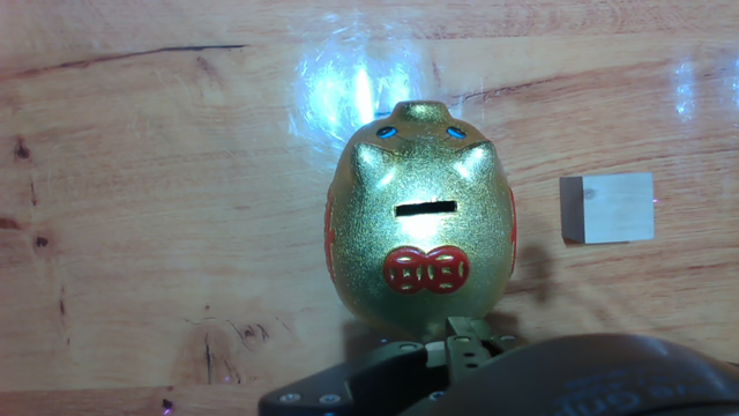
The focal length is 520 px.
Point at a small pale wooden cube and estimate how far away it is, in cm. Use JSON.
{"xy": [606, 201], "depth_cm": 37.6}
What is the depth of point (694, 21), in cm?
41.6
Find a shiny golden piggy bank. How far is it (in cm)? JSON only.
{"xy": [422, 209], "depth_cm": 30.6}
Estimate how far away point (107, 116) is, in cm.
41.7
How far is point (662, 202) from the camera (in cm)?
42.6
